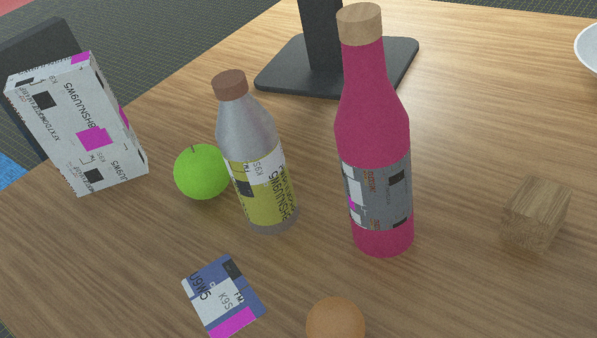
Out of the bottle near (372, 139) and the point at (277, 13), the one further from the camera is the point at (277, 13).
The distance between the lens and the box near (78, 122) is fifty-four centimetres.
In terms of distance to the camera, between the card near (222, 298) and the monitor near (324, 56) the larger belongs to the monitor.
